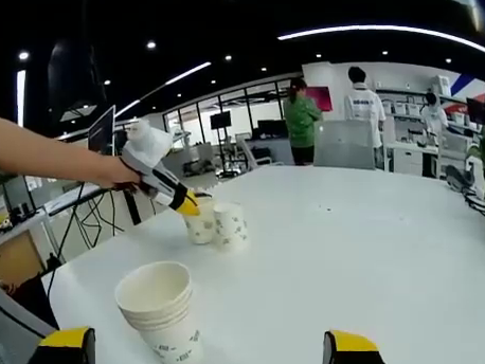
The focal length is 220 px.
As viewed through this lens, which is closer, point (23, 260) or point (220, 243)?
point (220, 243)

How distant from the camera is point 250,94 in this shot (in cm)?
557.4

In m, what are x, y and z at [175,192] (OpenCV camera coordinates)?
(-0.122, 0.019, 0.393)

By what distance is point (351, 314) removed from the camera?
8.77 inches

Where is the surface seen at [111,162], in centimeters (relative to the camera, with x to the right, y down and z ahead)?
(-21.5, -4.1, 32.7)

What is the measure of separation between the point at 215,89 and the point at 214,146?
153.6cm

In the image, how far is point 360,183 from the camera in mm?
786

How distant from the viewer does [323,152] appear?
5.137 ft

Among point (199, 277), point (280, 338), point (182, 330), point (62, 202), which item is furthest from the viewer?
point (62, 202)

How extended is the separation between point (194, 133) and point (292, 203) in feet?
17.049

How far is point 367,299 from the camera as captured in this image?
239 mm

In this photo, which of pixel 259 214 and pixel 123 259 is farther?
pixel 259 214

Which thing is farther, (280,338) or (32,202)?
(32,202)

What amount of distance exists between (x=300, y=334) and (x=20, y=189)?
20.508ft

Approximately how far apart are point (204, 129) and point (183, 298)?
18.405 ft

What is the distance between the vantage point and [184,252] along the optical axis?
0.432 metres

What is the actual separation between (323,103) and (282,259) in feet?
9.818

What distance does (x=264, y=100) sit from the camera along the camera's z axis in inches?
218.96

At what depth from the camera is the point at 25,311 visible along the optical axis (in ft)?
0.545

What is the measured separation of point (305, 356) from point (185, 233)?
16.32 inches

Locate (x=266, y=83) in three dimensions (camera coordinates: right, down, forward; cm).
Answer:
(69.5, -263.2, 548.0)

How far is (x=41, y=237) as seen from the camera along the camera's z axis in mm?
1389

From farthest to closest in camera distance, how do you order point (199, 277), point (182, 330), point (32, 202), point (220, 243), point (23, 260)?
point (32, 202)
point (23, 260)
point (220, 243)
point (199, 277)
point (182, 330)
